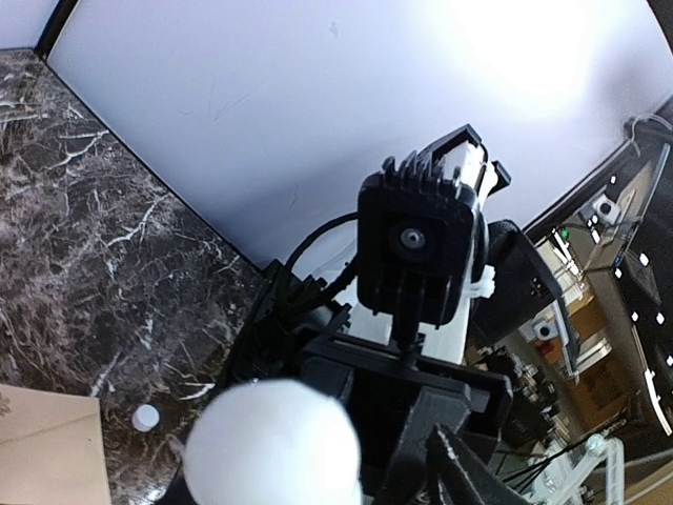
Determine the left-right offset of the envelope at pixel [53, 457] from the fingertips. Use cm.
24.2 cm to the left
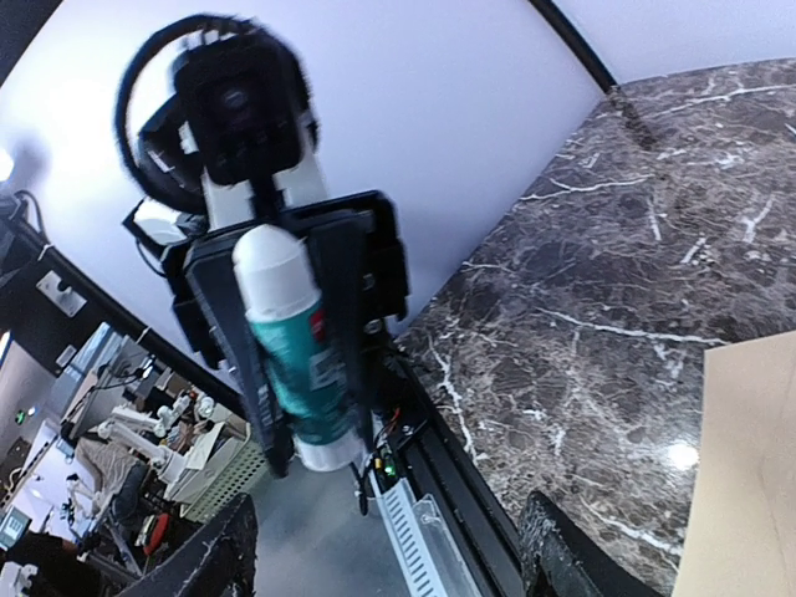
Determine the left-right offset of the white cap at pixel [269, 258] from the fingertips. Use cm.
3.4 cm to the left
